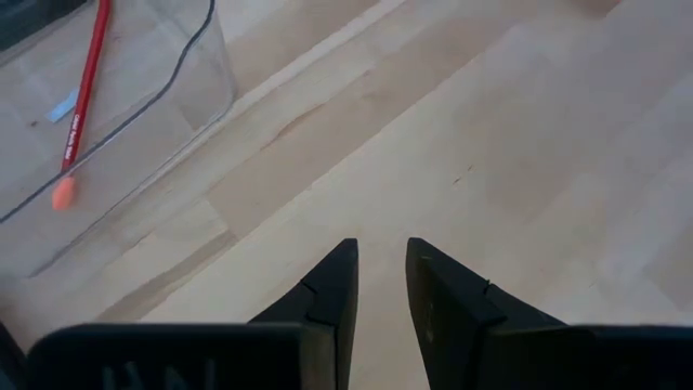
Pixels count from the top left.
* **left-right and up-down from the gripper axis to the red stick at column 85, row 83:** 22.1 cm left / 4.7 cm up
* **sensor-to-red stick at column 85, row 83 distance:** 27.6 cm
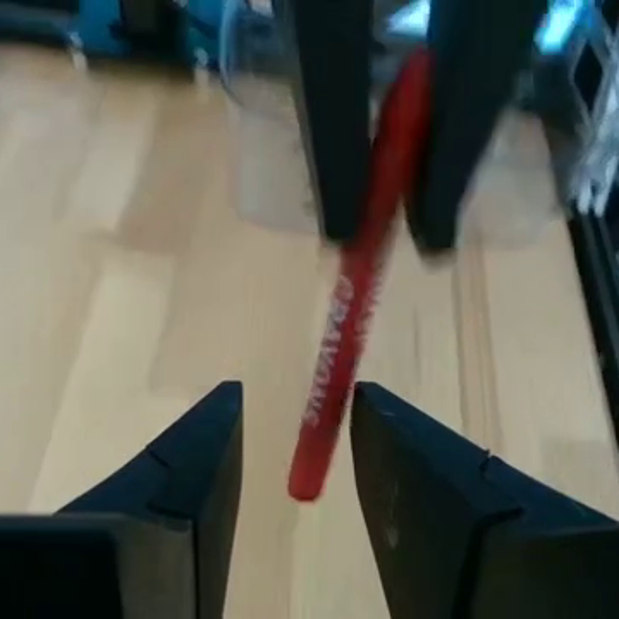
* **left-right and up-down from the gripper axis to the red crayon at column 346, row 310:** 0.7 cm right / 2.3 cm up
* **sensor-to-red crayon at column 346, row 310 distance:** 9.6 cm
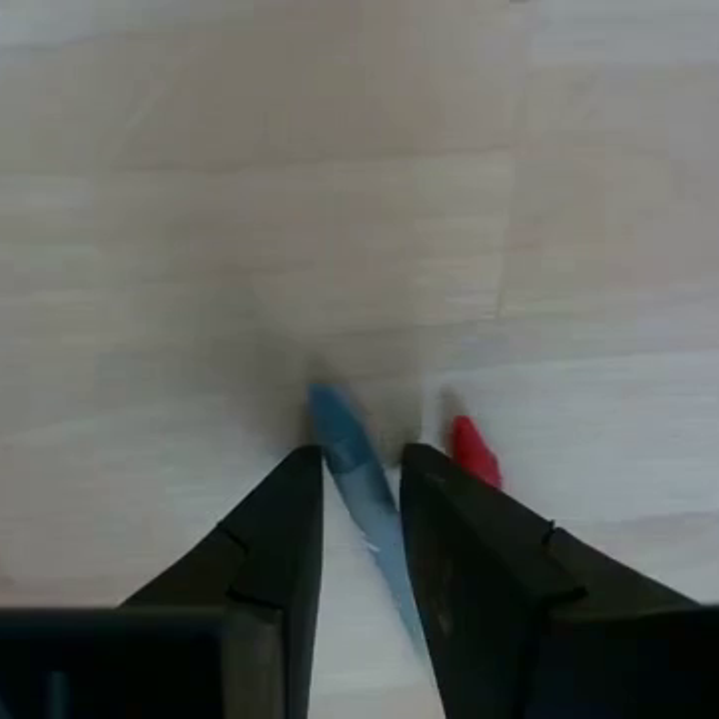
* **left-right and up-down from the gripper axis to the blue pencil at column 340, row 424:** 0.2 cm left / 1.0 cm up
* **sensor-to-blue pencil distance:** 10.7 cm
